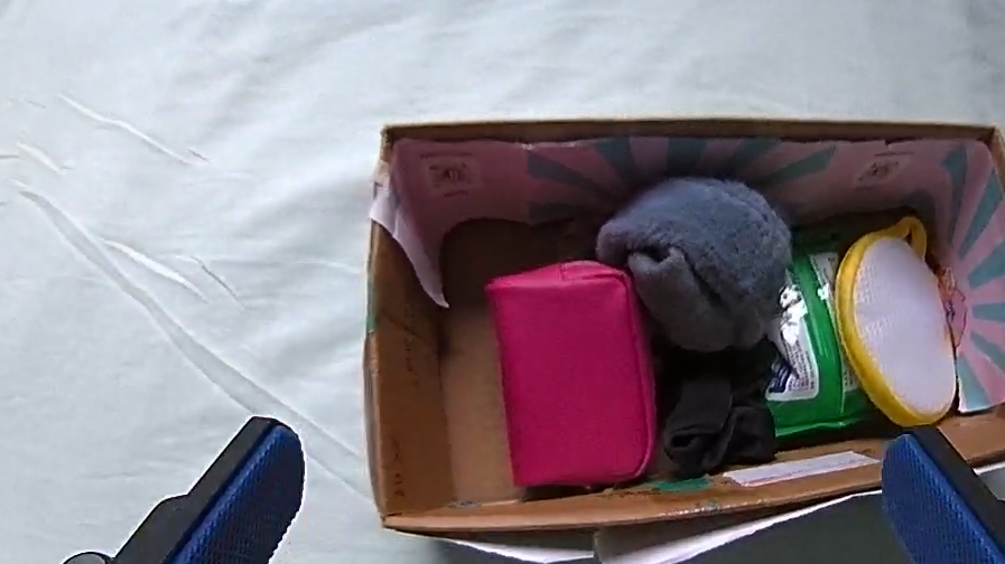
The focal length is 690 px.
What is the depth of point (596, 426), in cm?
29.9
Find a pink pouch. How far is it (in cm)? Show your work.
Location: (579, 396)
Opposite edges: (502, 386), (650, 364)
Apparent span = sqrt((650 - 502)**2 + (386 - 364)**2) = 150 px
Actual span ~ 6.7 cm
Distance = focal length * actual span / apparent span = 690 * 6.7 / 150 = 30.8 cm
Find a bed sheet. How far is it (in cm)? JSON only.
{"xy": [37, 159], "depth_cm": 36.9}
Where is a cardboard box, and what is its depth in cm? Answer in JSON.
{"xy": [436, 426], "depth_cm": 31.5}
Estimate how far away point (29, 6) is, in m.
0.42
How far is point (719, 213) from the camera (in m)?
0.30
